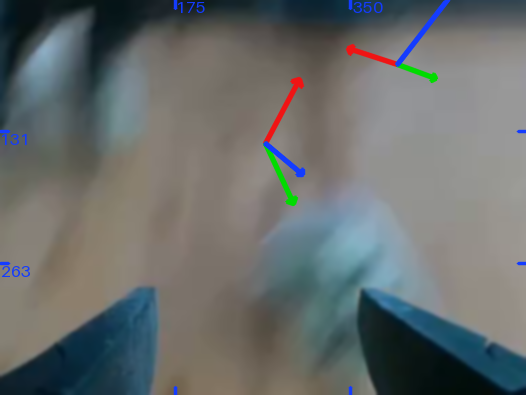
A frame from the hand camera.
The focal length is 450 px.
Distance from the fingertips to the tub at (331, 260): 31 centimetres.
